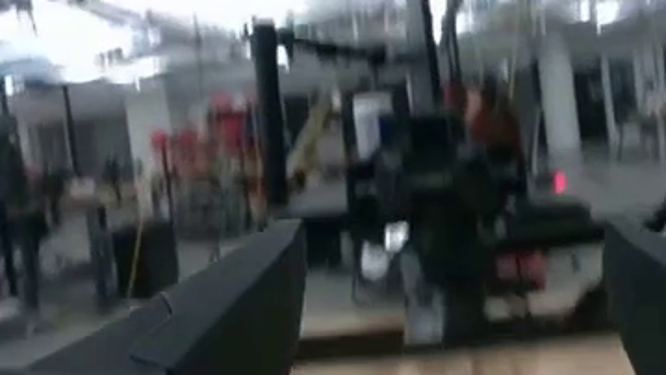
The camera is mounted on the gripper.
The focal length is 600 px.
Given the surface at (80, 136) and the surface at (592, 64), the farther one from the lens is the surface at (80, 136).
Of the surface at (659, 266) and the surface at (206, 173), nearest the camera position is the surface at (659, 266).
The camera's distance to the surface at (199, 28) comes out to 4.1 m.
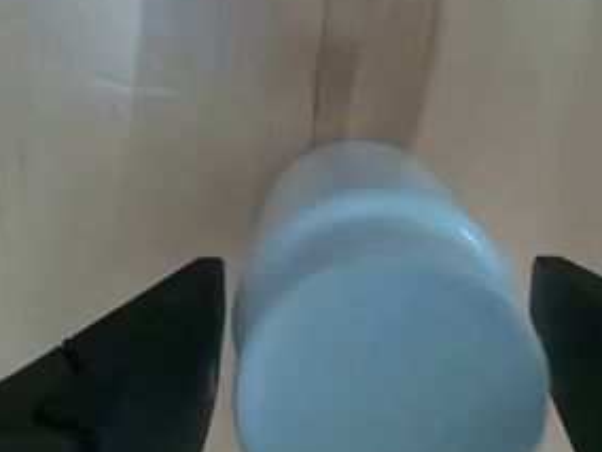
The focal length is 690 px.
Given the small white capped pill bottle seen at (386, 340) and the surface at (342, 54), the farther one from the lens is the surface at (342, 54).
Of the surface at (11, 361) and the surface at (448, 402), nearest the camera position is the surface at (448, 402).
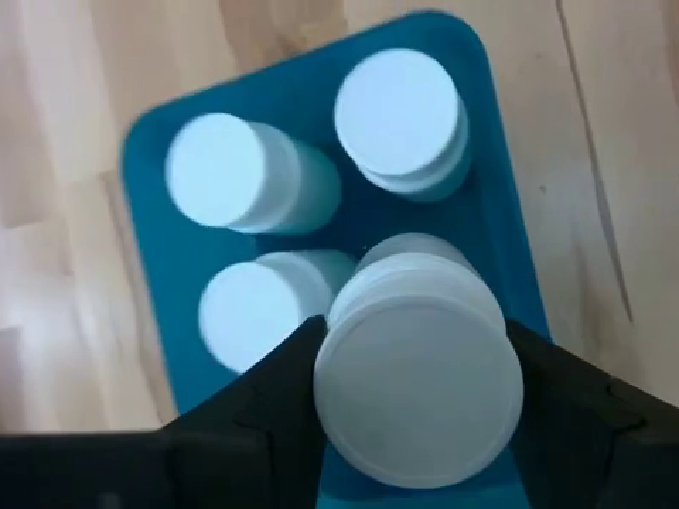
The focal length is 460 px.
Given the surface at (23, 345) and the cap seen at (338, 371), the farther one from the lens is the surface at (23, 345).
Of the surface at (17, 98) and the surface at (365, 365), nearest the camera position is the surface at (365, 365).
